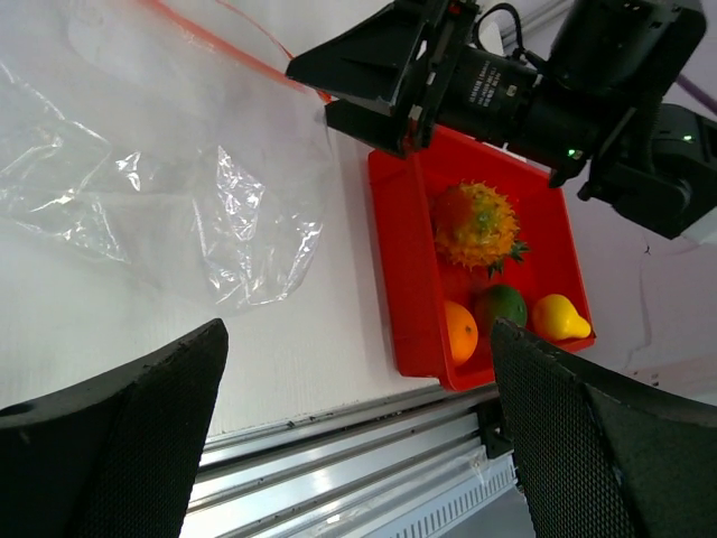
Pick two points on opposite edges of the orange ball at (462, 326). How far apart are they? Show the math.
Actual size ≈ 5.8 cm
Endpoints: (459, 304), (467, 360)
Size in pixels = √((467 − 459)² + (360 − 304)²) = 57 px
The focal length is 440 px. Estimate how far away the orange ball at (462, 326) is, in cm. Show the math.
Distance = focal length × actual size / size in pixels = 440 × 5.8 / 57 = 44.8 cm
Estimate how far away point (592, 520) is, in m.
0.085
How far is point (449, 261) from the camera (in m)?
0.564
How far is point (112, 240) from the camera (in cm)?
29.5
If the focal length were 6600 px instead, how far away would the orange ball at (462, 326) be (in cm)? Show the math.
Distance = focal length × actual size / size in pixels = 6600 × 5.8 / 57 = 671.6 cm
